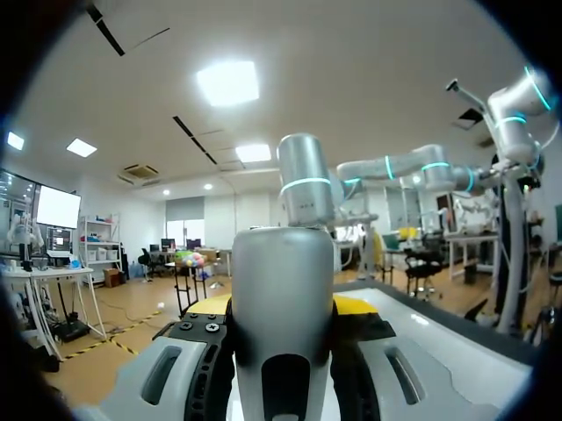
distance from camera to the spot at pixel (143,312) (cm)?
178.7 cm

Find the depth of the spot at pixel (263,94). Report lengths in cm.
182.9 cm

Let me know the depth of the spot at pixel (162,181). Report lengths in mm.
3917 mm

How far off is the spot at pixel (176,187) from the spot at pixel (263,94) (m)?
3.688 m

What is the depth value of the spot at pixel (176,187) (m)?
4.303 m

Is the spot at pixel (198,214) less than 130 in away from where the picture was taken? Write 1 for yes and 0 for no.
0

